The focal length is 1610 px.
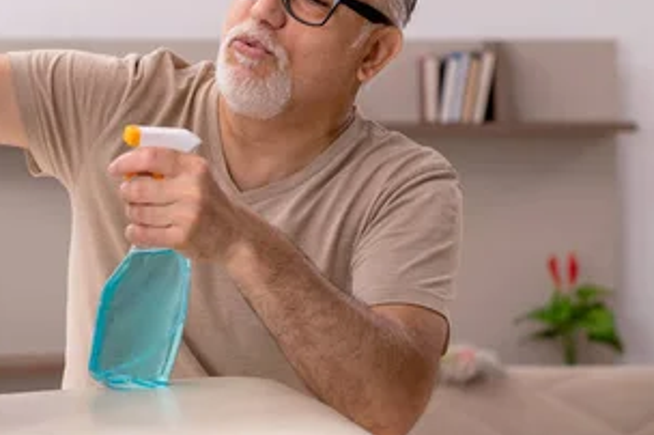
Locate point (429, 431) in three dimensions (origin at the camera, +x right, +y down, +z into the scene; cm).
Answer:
(21, 45, 341)

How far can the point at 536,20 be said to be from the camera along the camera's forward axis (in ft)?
16.9

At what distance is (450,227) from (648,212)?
3.57 m

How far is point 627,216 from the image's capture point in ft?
17.2

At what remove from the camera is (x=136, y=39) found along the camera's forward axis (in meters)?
4.95

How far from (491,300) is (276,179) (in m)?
3.28

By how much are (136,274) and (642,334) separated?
157 inches

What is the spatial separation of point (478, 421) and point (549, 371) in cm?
20

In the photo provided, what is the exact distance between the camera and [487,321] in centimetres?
510

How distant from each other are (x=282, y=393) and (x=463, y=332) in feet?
12.4

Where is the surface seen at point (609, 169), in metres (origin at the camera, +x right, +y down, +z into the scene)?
(0.90, -0.16, 5.16)

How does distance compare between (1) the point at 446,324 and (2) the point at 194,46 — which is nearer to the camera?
(1) the point at 446,324

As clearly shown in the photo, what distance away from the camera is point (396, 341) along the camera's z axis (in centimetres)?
160

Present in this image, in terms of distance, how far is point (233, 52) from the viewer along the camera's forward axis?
1847 mm

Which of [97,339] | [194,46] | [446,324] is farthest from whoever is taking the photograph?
[194,46]

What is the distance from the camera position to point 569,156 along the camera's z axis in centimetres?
515

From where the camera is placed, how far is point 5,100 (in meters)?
1.83

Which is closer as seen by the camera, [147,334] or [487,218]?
[147,334]

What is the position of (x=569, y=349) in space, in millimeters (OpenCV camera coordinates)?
(740, 404, 4981)

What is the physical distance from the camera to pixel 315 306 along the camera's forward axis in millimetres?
1498

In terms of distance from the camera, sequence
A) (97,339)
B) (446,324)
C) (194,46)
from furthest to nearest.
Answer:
(194,46) > (446,324) > (97,339)

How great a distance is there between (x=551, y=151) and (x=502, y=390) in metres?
1.82
